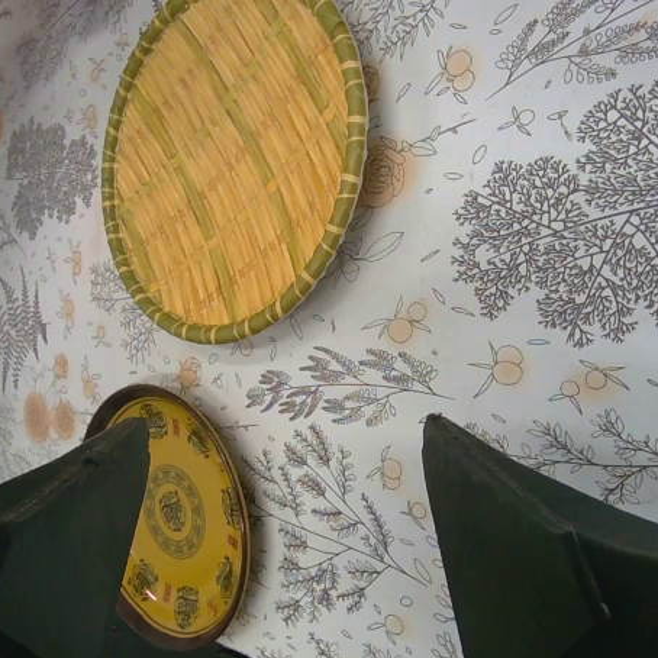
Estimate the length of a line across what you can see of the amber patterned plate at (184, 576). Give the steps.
Actual size ≈ 14.3 cm
Opposite edges: (151, 387), (198, 646)
Size in pixels = √((198 - 151)² + (646 - 387)²) = 263 px
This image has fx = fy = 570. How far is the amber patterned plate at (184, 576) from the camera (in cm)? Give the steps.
Distance = focal length · actual size / size in pixels = 570 · 14.3 / 263 = 31.0 cm
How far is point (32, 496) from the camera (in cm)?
9.0
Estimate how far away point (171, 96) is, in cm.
30.3
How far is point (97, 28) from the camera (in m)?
0.366
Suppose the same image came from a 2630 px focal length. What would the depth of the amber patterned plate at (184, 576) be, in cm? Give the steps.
Distance = focal length · actual size / size in pixels = 2630 · 14.3 / 263 = 143.0 cm
